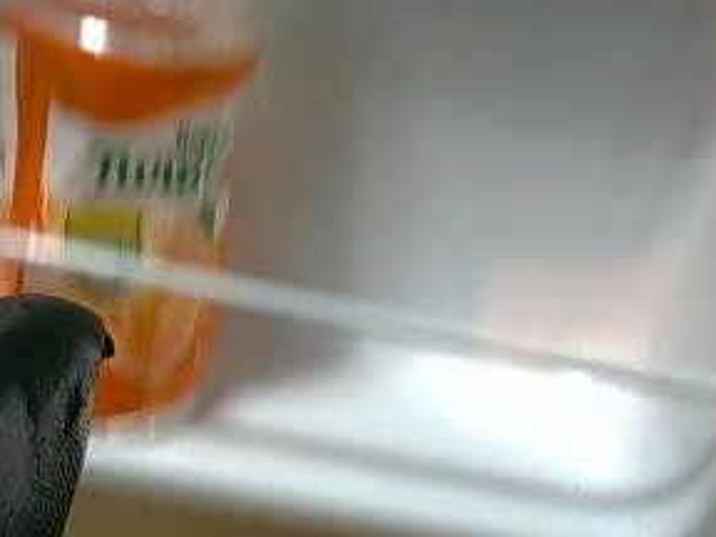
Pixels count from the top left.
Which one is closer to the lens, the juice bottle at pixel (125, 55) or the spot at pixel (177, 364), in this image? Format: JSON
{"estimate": "juice bottle at pixel (125, 55)"}

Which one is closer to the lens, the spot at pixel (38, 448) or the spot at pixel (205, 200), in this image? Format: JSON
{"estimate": "spot at pixel (38, 448)"}

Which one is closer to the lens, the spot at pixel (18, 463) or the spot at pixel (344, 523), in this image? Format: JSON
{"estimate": "spot at pixel (18, 463)"}

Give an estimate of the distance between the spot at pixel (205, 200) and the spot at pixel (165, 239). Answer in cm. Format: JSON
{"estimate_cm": 1.3}

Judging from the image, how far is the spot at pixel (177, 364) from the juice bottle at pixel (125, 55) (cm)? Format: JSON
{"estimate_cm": 7.3}

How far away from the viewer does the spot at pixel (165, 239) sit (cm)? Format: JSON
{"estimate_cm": 22.3}

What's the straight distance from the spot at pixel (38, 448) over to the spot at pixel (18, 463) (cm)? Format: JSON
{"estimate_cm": 0.5}

